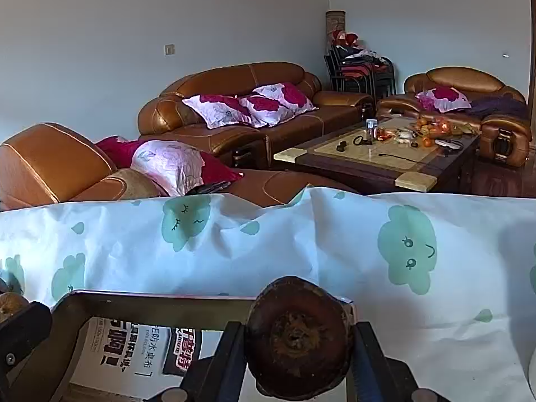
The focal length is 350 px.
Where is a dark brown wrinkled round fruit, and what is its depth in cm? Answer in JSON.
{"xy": [299, 346], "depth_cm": 10.9}
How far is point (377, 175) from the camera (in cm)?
138.7
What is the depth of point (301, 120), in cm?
263.3
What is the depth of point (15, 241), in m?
0.274
